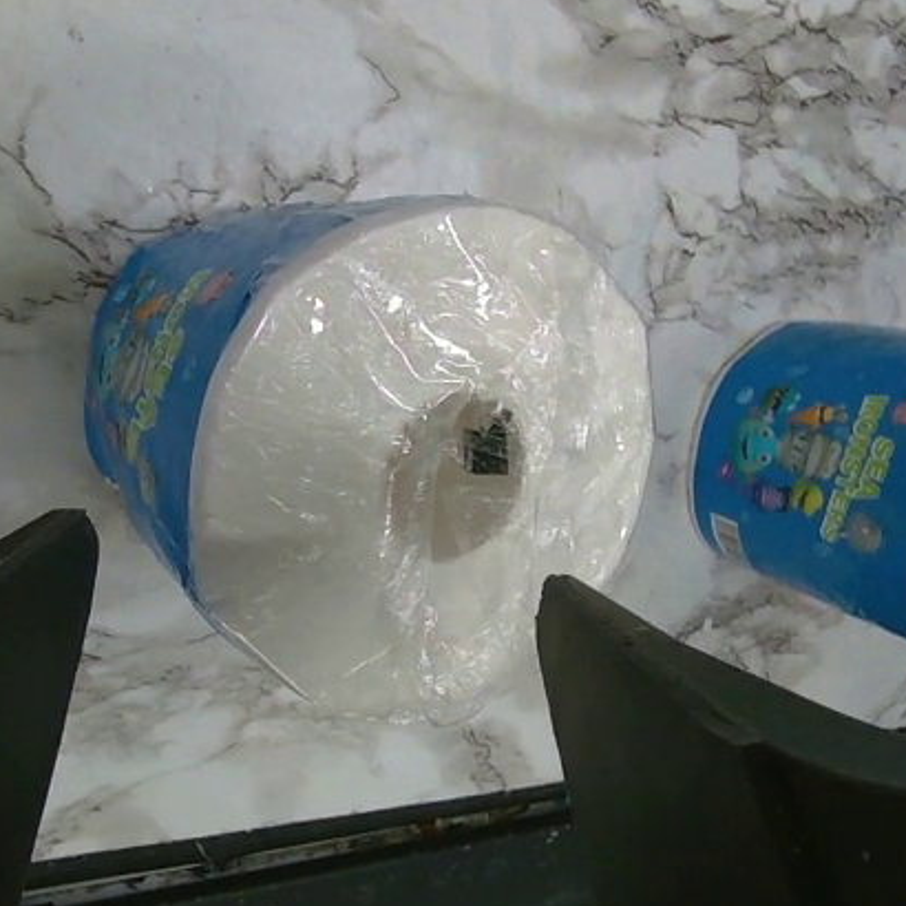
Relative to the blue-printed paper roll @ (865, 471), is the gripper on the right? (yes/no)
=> No.
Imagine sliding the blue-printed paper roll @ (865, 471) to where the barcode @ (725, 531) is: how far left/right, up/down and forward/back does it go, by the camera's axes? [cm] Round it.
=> 2 cm left / 2 cm down / 6 cm forward.
